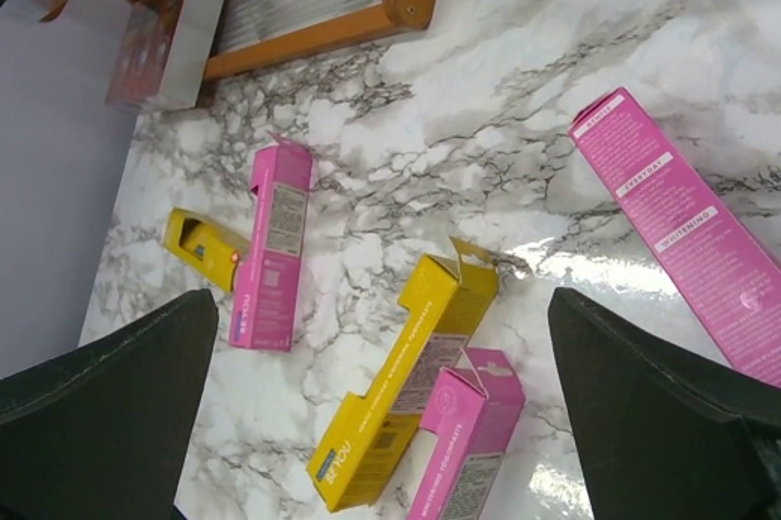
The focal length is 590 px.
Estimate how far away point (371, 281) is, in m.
0.408
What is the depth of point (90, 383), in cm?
9.0
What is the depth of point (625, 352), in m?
0.098
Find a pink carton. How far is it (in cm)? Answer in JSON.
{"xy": [751, 304], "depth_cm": 21.0}
